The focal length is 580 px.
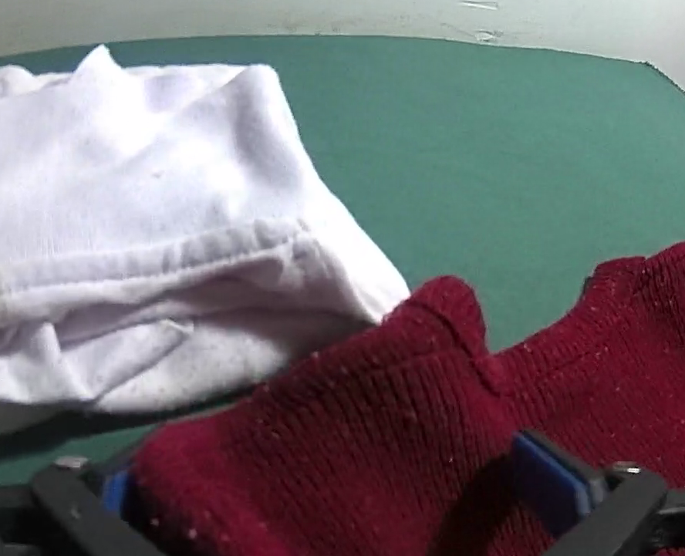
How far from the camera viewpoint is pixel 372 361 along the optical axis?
0.150 metres

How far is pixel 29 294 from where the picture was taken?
5.00 inches

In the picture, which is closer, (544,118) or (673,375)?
(673,375)

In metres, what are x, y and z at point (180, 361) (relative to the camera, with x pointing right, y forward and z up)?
(-0.045, 0.154, -0.023)

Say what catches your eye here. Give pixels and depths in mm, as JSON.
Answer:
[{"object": "dark red knit garment", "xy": [401, 400], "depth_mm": 148}, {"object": "crumpled white garment", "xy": [31, 246], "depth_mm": 133}, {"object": "green sheet", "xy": [494, 153], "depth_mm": 303}]

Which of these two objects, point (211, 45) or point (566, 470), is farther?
point (211, 45)

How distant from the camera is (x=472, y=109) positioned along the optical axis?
0.339 metres

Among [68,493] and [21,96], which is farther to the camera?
[21,96]

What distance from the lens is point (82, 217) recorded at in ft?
0.469

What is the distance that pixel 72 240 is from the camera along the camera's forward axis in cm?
13.8

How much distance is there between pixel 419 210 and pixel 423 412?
122 millimetres

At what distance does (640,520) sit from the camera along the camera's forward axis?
0.243 feet

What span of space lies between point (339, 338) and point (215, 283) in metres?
0.039

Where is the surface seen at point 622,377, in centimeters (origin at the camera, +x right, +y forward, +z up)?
(10.6, 19.8, -3.7)

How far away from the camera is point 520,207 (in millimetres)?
271

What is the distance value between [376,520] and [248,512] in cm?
3.3

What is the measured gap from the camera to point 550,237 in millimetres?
259

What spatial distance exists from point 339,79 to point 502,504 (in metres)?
0.264
